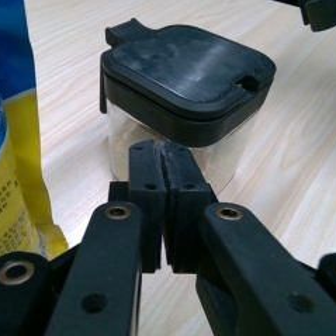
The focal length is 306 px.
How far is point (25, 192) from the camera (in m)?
0.116
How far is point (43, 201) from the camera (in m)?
0.125
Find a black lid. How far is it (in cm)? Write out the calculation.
Position in the image: (183, 65)
Edges: (103, 54), (257, 110)
Span in pixels = √((257 - 103)² + (110 - 54)²) = 164 px
Physical span ≈ 8.6 cm
Depth = focal length × physical span / span in pixels = 306 × 8.6 / 164 = 16.0 cm
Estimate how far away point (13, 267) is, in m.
0.061
